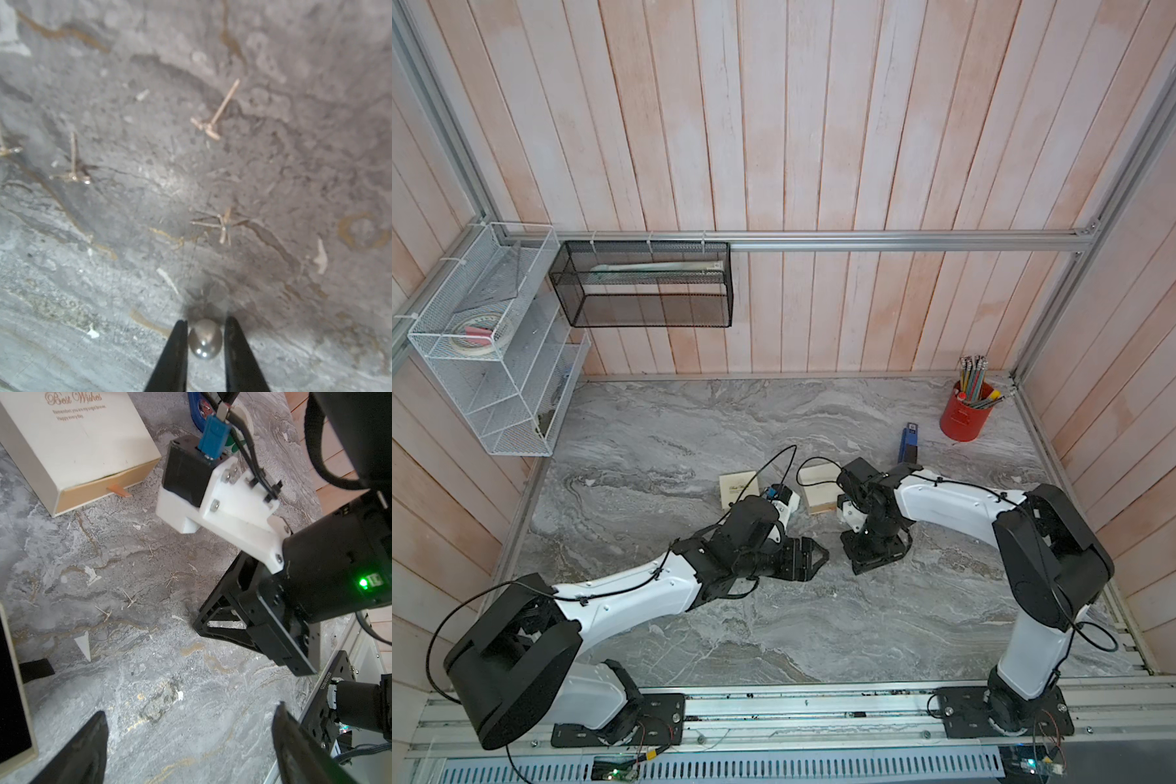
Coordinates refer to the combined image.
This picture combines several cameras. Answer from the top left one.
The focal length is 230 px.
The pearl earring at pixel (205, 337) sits 0.8 cm from the gripper's fingertips.
